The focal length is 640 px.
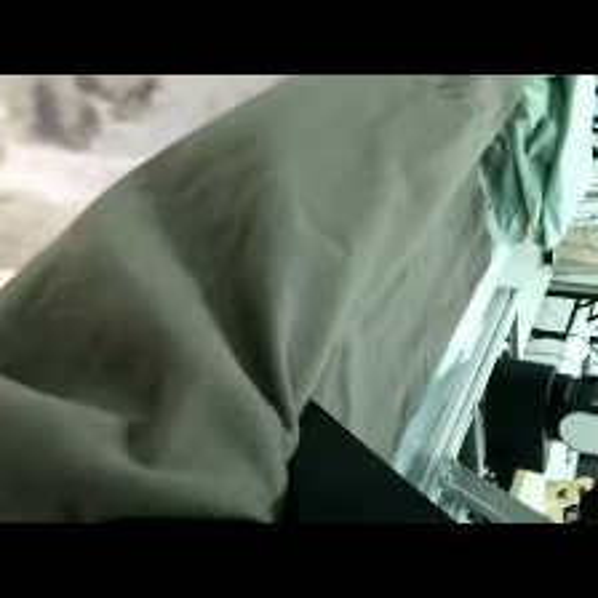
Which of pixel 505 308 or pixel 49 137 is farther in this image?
pixel 505 308

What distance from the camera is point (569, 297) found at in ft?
10.52

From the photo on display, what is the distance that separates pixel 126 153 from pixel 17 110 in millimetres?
51

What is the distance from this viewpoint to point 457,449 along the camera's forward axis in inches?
27.89

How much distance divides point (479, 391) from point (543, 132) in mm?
348

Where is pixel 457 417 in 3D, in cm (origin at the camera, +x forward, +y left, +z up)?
(73.4, -20.5, -12.4)

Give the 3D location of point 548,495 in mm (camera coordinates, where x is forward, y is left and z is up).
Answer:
(1469, -619, -427)

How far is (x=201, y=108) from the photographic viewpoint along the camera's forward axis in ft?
0.97

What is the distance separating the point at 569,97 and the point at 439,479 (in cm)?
49.1

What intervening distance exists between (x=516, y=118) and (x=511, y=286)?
0.24 meters

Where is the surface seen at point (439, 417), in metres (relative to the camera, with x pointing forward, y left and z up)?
(0.711, -0.178, -0.120)

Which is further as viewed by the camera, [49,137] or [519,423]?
[519,423]

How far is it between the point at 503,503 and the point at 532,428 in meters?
0.16

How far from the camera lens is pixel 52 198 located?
23.3 cm

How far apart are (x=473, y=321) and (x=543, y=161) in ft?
0.84

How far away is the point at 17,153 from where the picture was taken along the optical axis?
0.22m

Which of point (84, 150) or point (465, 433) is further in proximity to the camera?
point (465, 433)

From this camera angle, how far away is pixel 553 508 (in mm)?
1448

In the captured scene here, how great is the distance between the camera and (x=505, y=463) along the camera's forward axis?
0.82 m

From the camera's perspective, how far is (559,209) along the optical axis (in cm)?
91.9

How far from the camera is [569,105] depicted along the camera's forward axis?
79.3 cm
